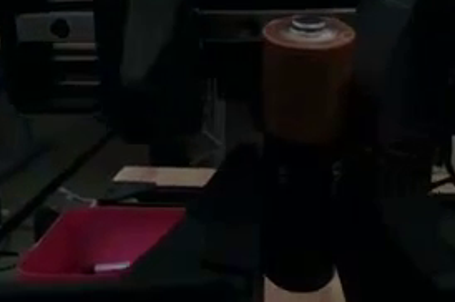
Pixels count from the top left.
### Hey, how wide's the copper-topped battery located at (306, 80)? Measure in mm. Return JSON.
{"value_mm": 15}

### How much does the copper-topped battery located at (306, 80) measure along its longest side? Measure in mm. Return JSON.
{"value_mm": 23}

